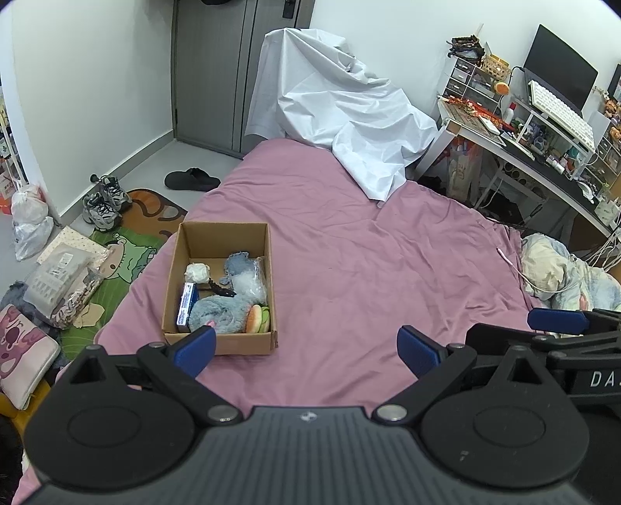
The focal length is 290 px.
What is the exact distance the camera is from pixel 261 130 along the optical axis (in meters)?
0.990

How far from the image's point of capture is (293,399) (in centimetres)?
39.4

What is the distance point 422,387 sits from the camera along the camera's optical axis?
0.224 feet

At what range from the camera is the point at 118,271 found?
3.143ft

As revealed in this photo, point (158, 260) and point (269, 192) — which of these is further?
point (269, 192)

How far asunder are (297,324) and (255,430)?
431 millimetres

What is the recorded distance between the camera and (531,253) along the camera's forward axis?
654 mm

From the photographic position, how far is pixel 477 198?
3.559ft

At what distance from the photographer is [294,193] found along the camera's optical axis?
0.694m

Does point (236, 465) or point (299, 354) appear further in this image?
point (299, 354)

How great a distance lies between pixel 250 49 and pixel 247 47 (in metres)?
0.026

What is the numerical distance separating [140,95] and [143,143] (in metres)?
0.298

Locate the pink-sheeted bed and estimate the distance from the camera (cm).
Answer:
(349,253), 59.4 cm

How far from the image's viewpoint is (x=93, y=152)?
3.456ft

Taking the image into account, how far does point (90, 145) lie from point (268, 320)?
1321 mm

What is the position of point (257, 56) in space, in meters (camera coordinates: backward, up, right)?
(-1.126, 0.972, -0.241)

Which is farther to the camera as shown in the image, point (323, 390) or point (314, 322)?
point (314, 322)

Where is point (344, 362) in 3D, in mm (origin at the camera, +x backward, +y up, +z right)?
(-440, -166, 60)
